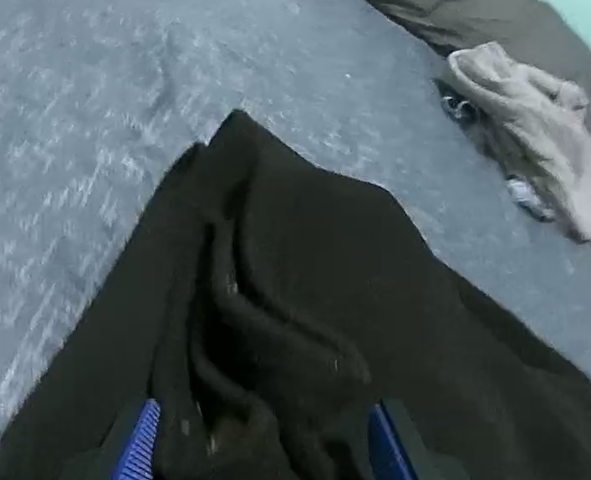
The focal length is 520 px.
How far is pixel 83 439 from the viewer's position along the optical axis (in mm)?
142

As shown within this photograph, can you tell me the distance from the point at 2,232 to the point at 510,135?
0.549 metres

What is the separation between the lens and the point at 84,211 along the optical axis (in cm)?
20.5

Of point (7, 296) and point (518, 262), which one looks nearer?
point (7, 296)

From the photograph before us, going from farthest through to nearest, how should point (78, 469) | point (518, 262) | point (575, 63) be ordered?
point (575, 63)
point (518, 262)
point (78, 469)

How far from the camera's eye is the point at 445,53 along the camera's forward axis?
727 millimetres

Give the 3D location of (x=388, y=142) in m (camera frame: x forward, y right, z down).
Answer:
(0.430, 0.079, -0.083)

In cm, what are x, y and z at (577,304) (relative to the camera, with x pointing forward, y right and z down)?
(49.4, 30.5, 6.5)

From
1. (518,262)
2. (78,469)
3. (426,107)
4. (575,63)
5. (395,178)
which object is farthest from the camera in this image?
(575,63)

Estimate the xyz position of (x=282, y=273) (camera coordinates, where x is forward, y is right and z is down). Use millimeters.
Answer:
(206, -5, 13)

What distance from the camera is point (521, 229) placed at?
0.515 metres

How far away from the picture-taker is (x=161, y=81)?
298 mm

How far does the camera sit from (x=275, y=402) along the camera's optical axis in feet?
0.570

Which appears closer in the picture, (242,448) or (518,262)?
(242,448)

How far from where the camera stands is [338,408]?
0.176 metres

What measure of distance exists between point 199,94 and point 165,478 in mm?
235

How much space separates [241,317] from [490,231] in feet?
1.098

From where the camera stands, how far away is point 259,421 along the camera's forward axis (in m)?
0.168

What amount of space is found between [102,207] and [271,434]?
119mm

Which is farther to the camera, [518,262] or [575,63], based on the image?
[575,63]

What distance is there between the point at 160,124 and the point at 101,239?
0.094m

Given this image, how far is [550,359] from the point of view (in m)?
0.312

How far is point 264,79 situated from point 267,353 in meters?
0.254
